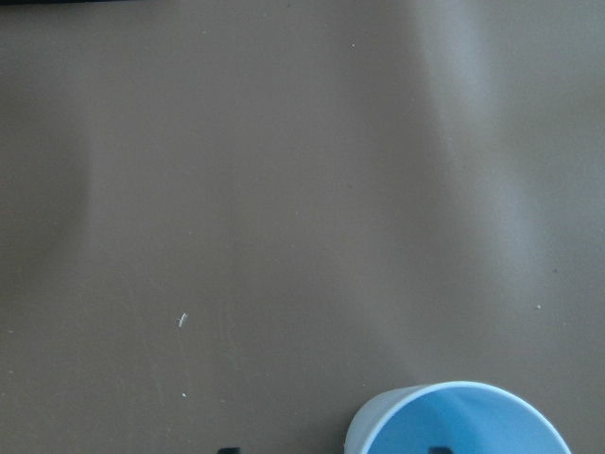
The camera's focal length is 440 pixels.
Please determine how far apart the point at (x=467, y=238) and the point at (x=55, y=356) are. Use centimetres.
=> 22.8cm
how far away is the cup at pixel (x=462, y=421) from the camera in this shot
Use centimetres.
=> 22.0cm
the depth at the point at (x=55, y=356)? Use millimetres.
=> 221mm
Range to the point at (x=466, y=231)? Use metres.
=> 0.251m
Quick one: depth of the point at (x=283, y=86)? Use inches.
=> 10.6in
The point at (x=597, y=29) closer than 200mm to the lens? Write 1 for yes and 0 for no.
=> 0
